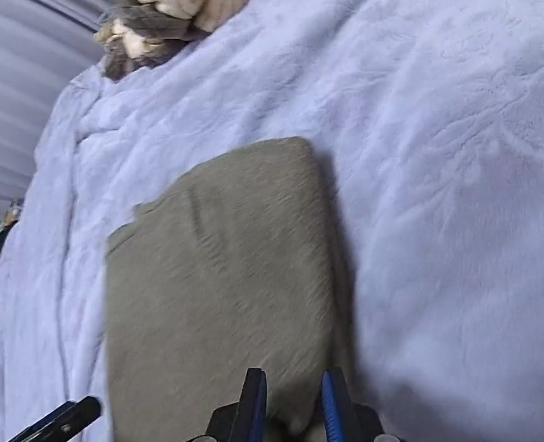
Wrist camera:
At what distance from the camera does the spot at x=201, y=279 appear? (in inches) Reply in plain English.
It's 8.5 inches away.
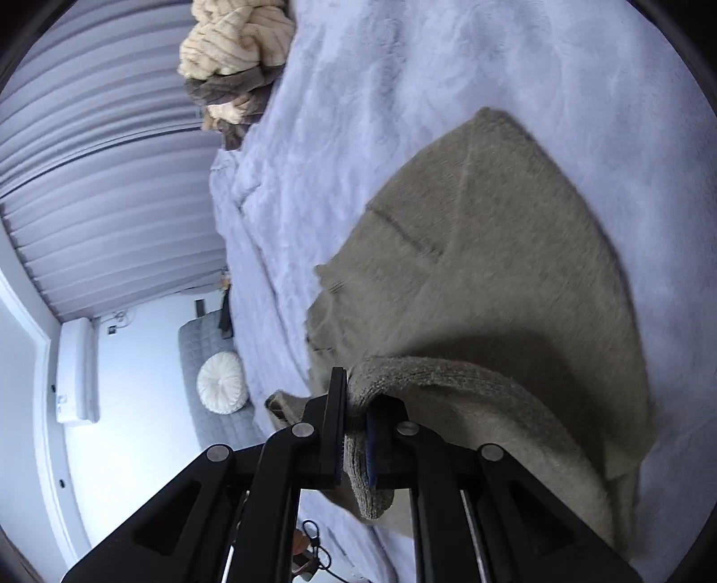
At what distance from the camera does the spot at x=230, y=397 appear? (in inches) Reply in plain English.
It's 52.9 inches away.
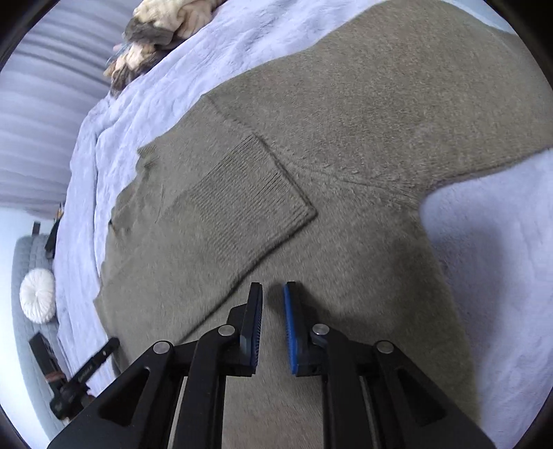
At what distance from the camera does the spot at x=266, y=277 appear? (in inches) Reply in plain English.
It's 5.1 inches away.
